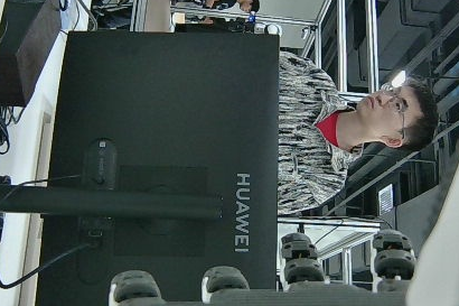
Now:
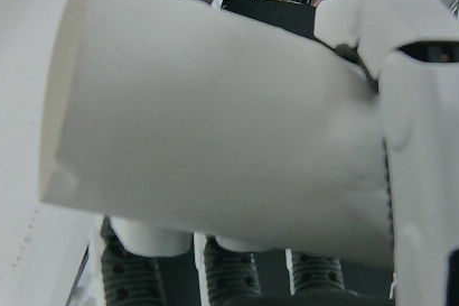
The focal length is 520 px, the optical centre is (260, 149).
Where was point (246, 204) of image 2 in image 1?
out of view
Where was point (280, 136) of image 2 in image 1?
out of view
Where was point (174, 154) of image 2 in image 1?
out of view
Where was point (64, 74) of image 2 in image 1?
out of view
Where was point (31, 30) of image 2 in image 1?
out of view
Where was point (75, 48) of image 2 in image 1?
out of view
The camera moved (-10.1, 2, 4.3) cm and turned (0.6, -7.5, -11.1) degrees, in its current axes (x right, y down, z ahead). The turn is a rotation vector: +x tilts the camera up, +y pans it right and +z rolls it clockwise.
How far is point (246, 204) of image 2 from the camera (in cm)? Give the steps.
Match in image 1: out of view, so can't triangulate
Depth by eye ≈ 11.7 cm
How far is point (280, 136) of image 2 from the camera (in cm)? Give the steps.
Match in image 1: out of view, so can't triangulate
Depth by eye ≈ 11.3 cm
